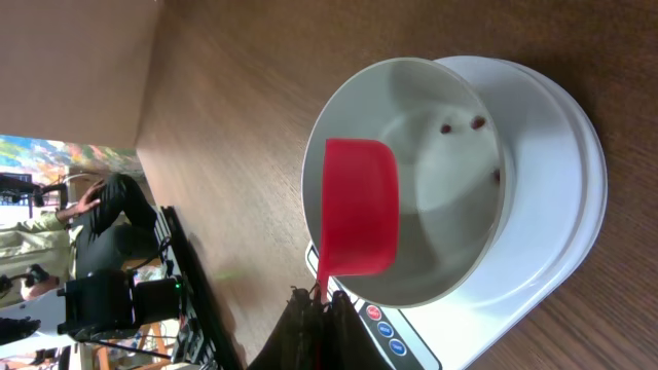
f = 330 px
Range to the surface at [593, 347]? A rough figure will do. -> about 7 inches
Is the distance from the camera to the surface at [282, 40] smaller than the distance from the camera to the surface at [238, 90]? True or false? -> true
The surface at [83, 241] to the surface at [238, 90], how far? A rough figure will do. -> about 66 inches
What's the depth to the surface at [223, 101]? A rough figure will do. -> about 20 inches
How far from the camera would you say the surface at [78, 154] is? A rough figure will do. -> about 88 inches
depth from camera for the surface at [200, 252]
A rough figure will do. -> about 21 inches
